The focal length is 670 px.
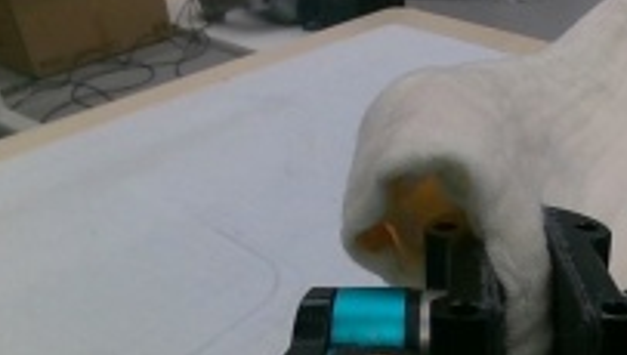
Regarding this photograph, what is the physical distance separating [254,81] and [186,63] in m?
1.97

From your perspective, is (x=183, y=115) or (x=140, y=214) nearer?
(x=140, y=214)

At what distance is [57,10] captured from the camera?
234.4 centimetres

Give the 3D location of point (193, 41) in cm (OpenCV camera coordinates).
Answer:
(-42.1, -49.0, 263.1)

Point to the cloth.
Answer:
(563,158)

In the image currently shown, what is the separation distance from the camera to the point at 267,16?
263.4 cm

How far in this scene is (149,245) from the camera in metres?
0.36

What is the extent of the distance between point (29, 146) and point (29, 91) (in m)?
1.96

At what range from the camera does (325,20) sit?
2.50 m

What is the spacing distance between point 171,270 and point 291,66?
26.7 cm

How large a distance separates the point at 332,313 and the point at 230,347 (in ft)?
0.69

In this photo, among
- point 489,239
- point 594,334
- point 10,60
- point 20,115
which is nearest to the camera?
point 594,334

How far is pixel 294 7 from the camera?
2563mm

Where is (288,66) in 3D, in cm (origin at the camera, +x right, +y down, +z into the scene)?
(-1.7, -8.9, 56.5)

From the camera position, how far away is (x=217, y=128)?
47.3cm

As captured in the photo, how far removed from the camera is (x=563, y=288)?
8.5 cm

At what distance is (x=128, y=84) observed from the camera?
90.91 inches

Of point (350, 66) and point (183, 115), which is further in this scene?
point (350, 66)
